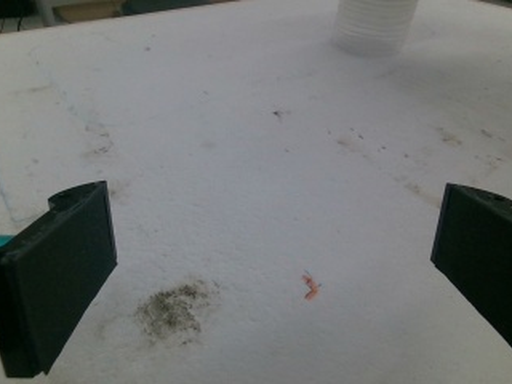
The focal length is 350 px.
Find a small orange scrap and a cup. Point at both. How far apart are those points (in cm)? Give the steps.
Small orange scrap: pixel (312, 285), depth ≈ 13.7 cm
Cup: pixel (372, 20), depth ≈ 30.7 cm
Offset across the image ≈ 21.0 cm
Depth offset = 30.7 - 13.7 = 17.0 cm
Distance = √(offset across the image² + depth offset²) = √(21.0² + 17.0²) = 27.0 cm
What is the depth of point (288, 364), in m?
0.113
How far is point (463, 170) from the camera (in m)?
0.206
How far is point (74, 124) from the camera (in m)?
0.219
